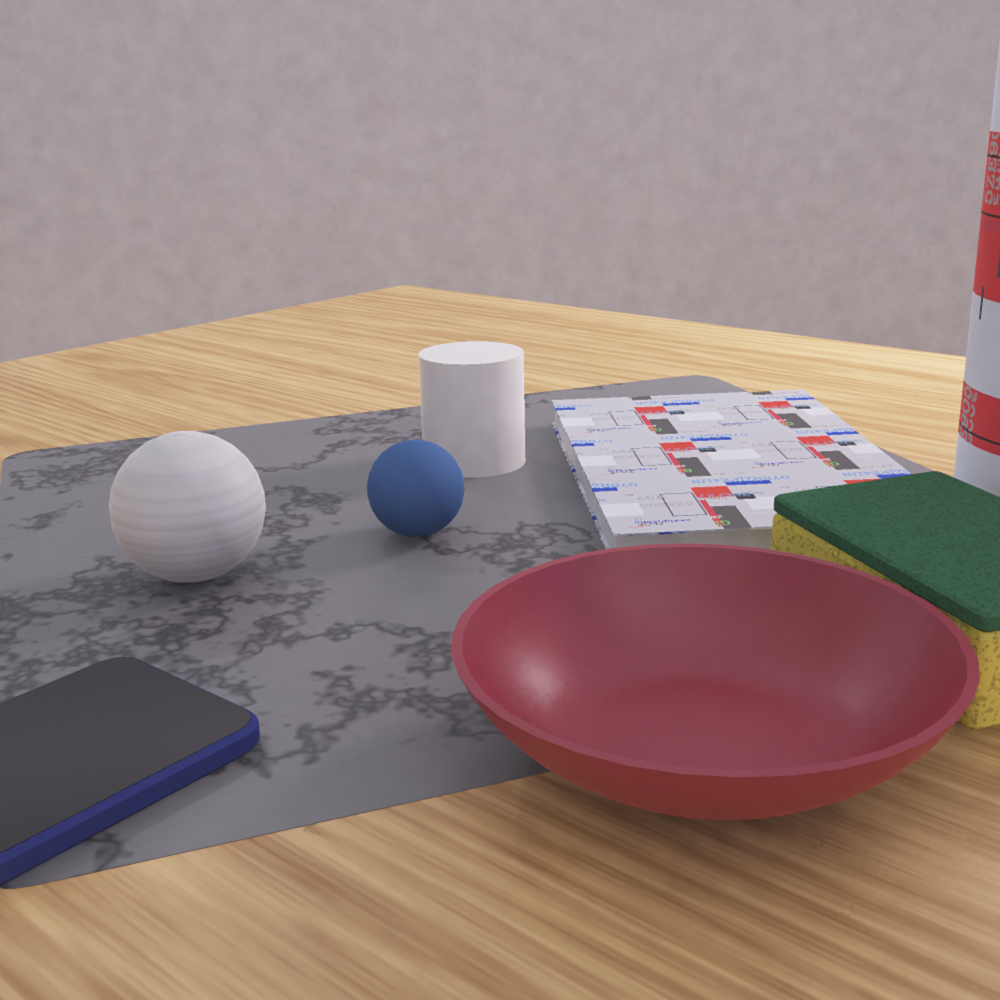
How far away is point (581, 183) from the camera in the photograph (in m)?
3.414

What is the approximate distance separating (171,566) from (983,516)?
0.921ft

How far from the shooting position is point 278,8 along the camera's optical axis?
311.6 centimetres

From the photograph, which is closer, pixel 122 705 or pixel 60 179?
pixel 122 705

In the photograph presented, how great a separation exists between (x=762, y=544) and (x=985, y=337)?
4.42 inches

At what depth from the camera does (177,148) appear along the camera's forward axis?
3.177 m

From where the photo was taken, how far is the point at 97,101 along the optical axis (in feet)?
10.182

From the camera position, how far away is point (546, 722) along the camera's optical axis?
0.337 m

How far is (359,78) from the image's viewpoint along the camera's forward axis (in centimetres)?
320.9

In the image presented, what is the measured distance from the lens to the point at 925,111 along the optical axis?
354.4cm

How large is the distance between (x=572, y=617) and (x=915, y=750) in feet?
0.412

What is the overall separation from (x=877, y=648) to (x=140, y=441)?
1.391 feet

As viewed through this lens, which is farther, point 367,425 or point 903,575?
point 367,425

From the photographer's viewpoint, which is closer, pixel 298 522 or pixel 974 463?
pixel 974 463

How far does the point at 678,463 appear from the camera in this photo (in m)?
0.537

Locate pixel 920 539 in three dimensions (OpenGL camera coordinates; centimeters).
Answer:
(13.3, -1.2, -38.1)

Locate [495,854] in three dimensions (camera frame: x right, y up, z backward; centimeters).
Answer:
(-0.1, -8.6, -29.3)
